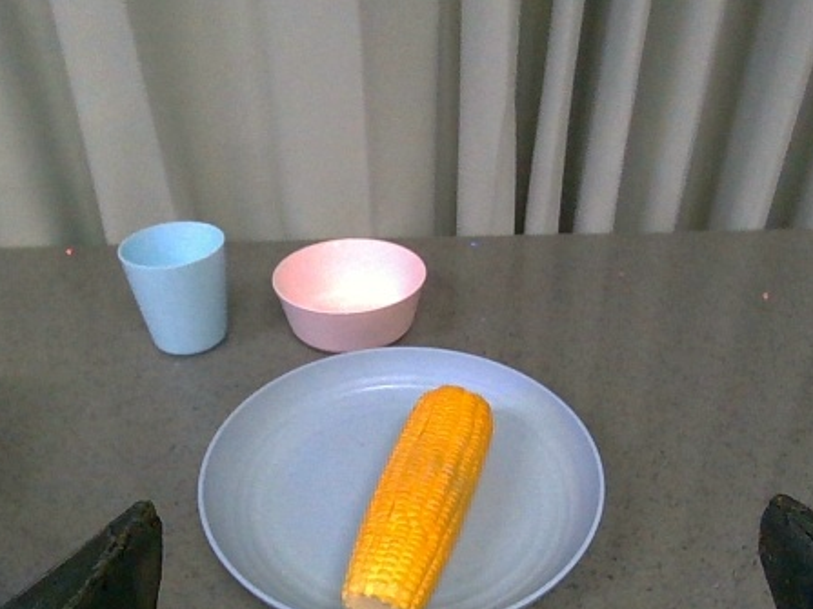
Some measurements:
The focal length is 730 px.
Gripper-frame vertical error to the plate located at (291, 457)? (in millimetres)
Move 204 millimetres down.
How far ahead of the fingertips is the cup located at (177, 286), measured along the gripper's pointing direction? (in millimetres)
Around 385 millimetres to go.
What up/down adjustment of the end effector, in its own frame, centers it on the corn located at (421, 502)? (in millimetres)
Move the gripper 170 millimetres down.
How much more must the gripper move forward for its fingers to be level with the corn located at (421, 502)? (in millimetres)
Around 195 millimetres forward.
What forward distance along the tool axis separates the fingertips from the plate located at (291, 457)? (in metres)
About 0.274 metres.
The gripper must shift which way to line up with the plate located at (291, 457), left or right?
I'm going with left.
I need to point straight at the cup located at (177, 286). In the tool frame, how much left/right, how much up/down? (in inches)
Move 6.5 inches to the left and 5.6 inches down.
